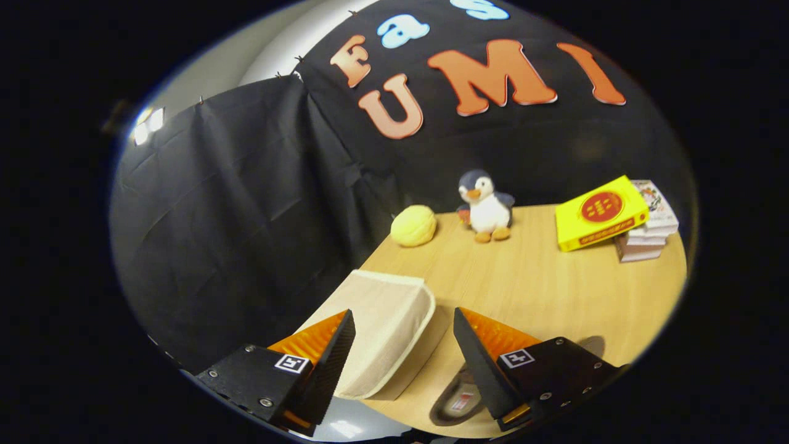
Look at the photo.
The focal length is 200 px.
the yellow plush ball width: 5.8 in.
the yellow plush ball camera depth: 26.0 in.
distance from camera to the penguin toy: 20.7 in.
